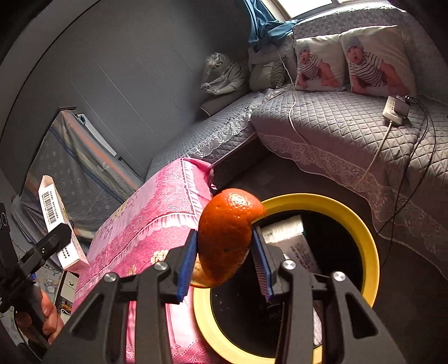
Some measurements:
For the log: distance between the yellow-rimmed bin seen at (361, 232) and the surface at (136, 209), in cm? 64.1
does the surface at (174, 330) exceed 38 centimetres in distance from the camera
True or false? false
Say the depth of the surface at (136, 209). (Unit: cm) 57.0
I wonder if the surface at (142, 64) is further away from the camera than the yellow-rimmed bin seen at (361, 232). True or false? true
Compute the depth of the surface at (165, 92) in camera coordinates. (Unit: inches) 66.0
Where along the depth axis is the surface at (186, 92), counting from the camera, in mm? 1751
